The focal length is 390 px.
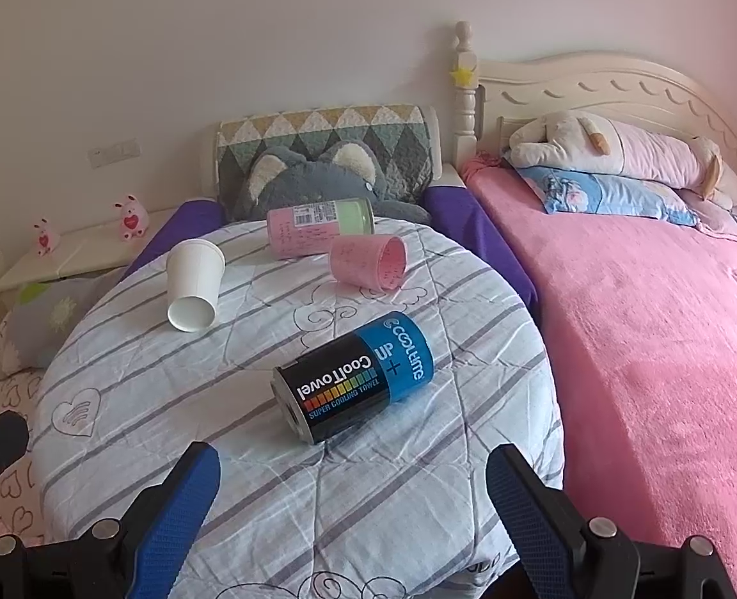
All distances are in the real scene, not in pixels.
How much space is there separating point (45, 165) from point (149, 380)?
1663 millimetres

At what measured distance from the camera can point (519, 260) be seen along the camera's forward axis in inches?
33.29

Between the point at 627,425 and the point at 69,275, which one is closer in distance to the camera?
the point at 627,425

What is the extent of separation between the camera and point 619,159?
3.446 ft

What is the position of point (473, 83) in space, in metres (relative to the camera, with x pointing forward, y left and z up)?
(1.131, -0.348, 0.718)

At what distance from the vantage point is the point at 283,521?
22.7 cm

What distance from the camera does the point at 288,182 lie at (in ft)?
3.457

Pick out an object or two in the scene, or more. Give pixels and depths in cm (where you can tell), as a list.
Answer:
- pink bed (709, 354)
- white paper cup (195, 285): 38.6 cm
- grey plush toy (308, 179): 104.7 cm
- small pink cup (368, 262): 41.5 cm

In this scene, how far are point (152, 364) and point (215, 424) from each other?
119mm

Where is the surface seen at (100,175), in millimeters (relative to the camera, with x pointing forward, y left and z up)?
(1308, 1095, 552)

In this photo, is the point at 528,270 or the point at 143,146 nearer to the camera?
the point at 528,270

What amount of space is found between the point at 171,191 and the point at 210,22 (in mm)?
681

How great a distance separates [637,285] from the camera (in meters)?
0.709

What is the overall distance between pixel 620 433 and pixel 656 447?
2.38 inches

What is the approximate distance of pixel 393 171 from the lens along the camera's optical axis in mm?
1149

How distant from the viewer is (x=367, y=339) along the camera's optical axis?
287 mm

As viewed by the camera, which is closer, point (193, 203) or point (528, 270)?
point (528, 270)

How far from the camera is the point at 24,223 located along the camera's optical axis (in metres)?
1.368
